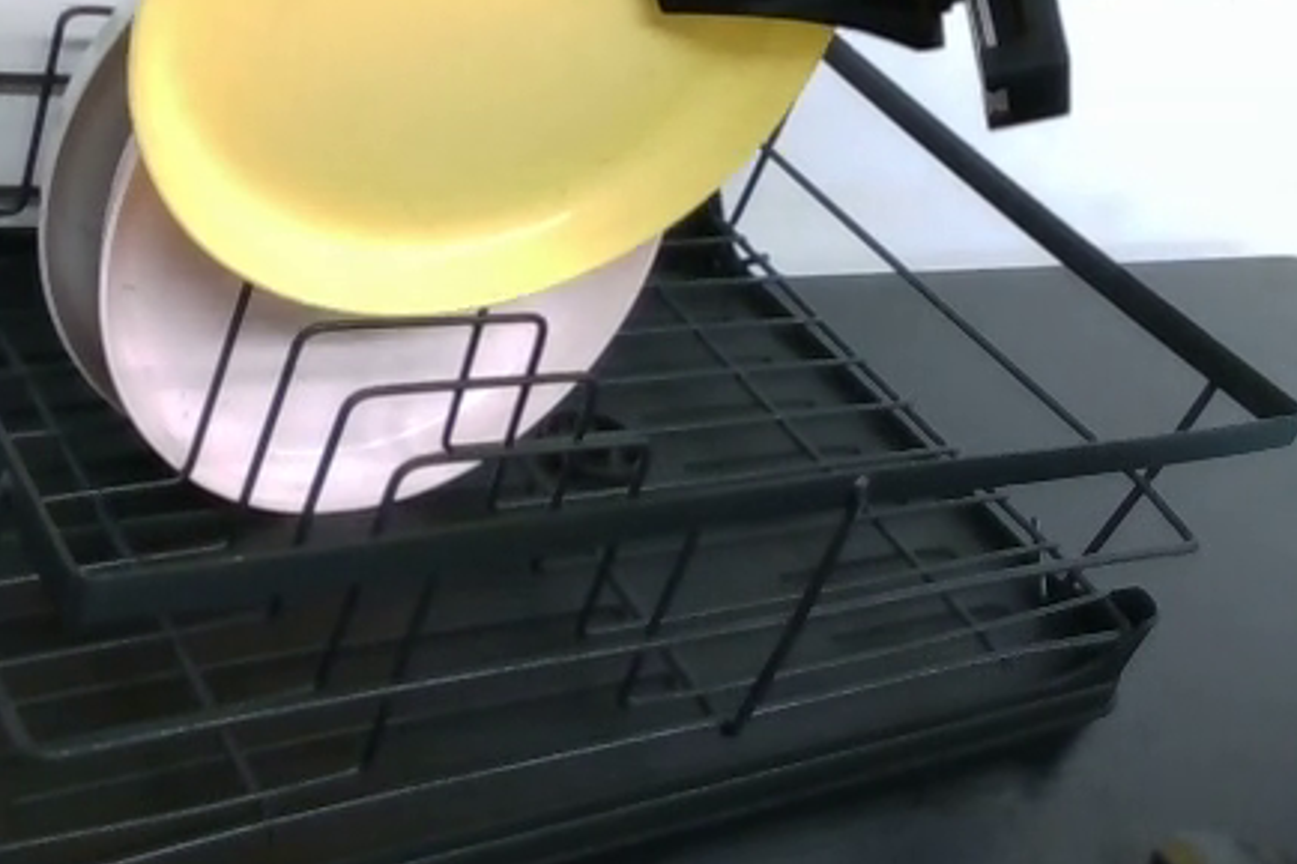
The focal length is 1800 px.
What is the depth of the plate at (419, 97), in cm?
46.7
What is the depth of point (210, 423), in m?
0.528
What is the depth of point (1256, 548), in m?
0.797
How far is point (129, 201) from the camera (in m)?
0.479
